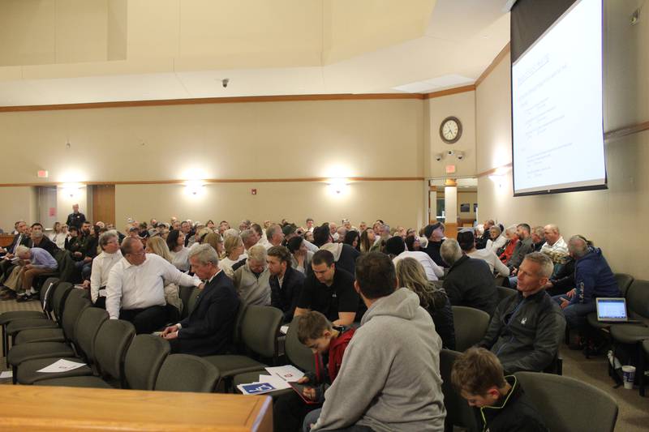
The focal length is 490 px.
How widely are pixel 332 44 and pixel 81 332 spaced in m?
8.52

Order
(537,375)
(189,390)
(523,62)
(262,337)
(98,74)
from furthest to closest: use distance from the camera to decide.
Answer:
(98,74), (523,62), (262,337), (189,390), (537,375)

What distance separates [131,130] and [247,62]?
6013 millimetres

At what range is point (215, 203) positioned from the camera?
1484 centimetres

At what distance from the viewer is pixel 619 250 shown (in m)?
5.54

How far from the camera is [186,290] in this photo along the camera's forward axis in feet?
16.1

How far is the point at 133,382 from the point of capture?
3027 millimetres

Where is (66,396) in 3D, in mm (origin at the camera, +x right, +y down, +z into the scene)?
(-482, 339, 914)

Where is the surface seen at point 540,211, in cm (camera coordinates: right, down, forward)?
(361, -8, 815)

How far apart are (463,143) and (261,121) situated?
19.5 feet

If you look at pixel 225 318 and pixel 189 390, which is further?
pixel 225 318

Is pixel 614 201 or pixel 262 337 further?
pixel 614 201

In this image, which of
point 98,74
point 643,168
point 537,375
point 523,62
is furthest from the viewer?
point 98,74

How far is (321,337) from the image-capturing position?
2453 millimetres

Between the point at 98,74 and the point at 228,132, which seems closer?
the point at 98,74

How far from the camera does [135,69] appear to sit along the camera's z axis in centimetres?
1121

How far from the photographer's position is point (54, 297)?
208 inches

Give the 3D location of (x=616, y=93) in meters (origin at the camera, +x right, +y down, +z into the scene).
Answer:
(3.31, -1.39, 5.54)

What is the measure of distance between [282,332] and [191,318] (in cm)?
73

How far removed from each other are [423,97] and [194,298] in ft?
37.0

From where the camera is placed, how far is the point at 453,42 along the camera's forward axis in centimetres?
943

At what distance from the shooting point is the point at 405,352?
1.85 meters

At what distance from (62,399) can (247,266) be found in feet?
11.8
